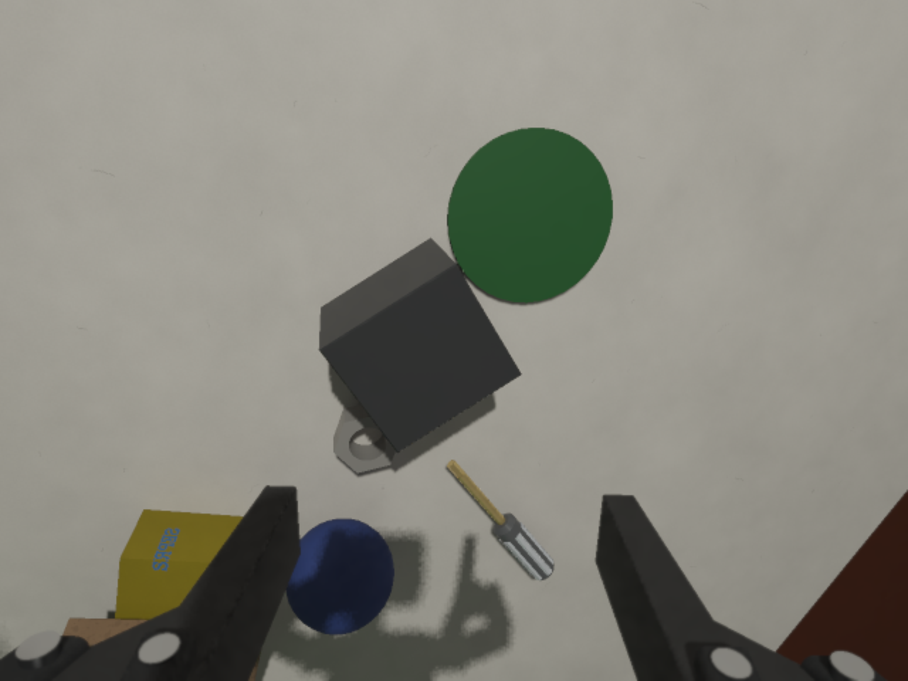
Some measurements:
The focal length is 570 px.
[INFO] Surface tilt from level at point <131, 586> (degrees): 0
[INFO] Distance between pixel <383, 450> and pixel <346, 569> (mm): 63
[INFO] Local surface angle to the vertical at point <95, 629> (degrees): 21
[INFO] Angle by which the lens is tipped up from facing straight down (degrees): 23
